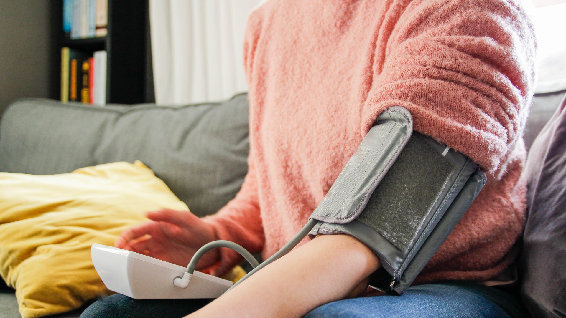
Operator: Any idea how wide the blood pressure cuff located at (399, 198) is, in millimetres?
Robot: approx. 144 millimetres
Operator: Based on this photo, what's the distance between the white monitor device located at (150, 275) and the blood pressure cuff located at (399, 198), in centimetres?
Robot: approx. 25.4 centimetres
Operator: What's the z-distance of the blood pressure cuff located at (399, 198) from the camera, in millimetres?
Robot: approx. 432 millimetres
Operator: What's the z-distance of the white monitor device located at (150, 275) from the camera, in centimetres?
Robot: approx. 47.6 centimetres
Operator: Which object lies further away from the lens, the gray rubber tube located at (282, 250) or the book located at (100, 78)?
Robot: the book
